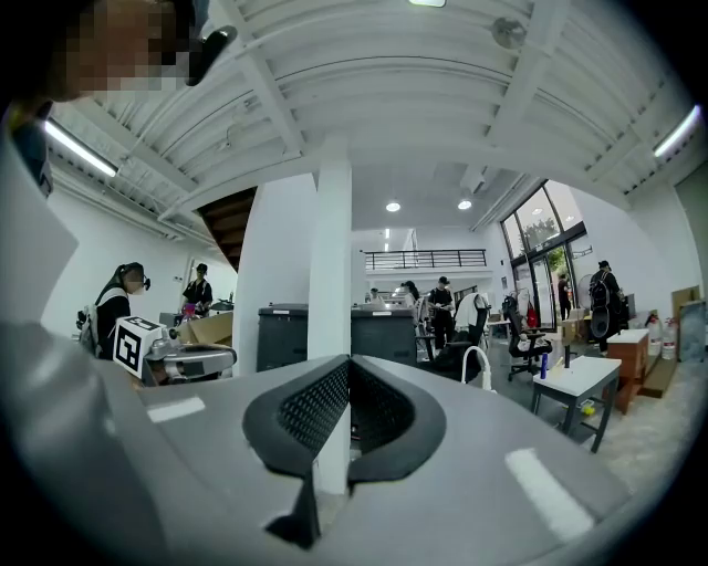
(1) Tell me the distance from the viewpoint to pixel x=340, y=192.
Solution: Approximately 1.093 meters
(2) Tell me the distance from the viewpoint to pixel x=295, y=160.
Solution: Approximately 1.324 meters
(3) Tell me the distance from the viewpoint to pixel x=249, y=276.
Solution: Approximately 1.397 meters
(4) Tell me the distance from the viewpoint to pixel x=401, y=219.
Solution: Approximately 6.963 meters
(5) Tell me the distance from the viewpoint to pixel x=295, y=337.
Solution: Approximately 1.201 meters
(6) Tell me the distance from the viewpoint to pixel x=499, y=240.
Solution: Approximately 5.179 meters
